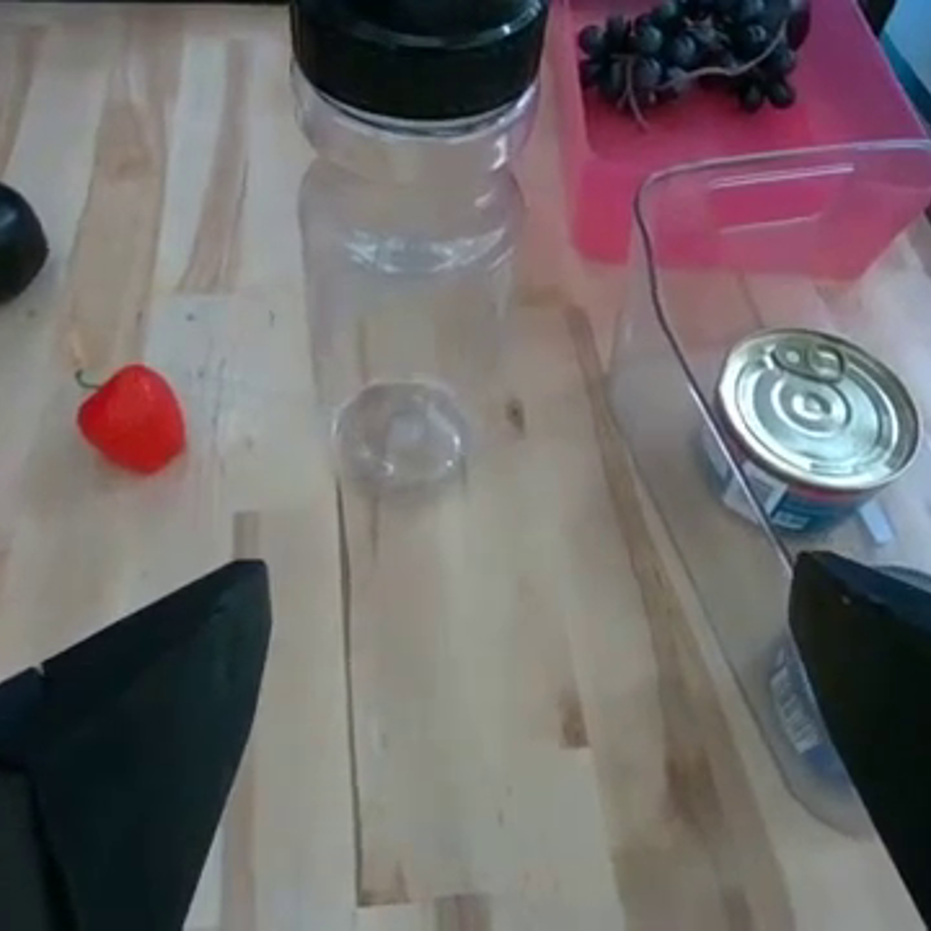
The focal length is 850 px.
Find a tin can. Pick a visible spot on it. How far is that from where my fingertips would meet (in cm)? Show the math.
Where the fingertips would meet: pixel (552, 601), depth ≈ 10.9 cm
Tin can: pixel (818, 409), depth ≈ 35.5 cm
Ahead = object depth - fingertip depth = 35.5 - 10.9 = 24.6 cm
Right of the fingertips ≈ 13.6 cm
Down from the fingertips ≈ -3.9 cm
Total distance = √(ahead² + right² + down²) = √(24.6² + 13.6² + (-3.9)²) = 28.4 cm
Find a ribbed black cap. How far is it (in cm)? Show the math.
Position in the image: (415, 60)
Opposite edges: (296, 59), (539, 59)
Size in the image = 539 - 296 = 243 px
Physical size ≈ 6.1 cm
Depth = focal length · physical size / size in the image = 850 · 6.1 / 243 = 21.3 cm
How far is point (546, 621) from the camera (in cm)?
33.8
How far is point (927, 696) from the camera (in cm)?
8.1
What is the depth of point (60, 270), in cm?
42.3
